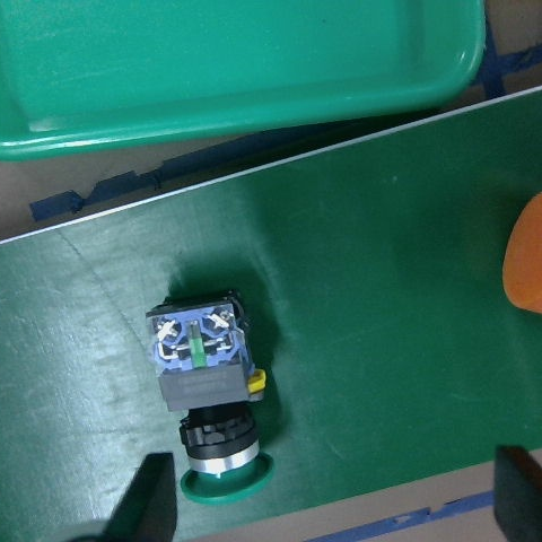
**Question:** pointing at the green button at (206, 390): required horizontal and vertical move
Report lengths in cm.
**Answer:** Shift it 4.5 cm to the left and 0.7 cm up.

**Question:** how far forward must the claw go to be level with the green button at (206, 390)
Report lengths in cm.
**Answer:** Looks like 4.2 cm.

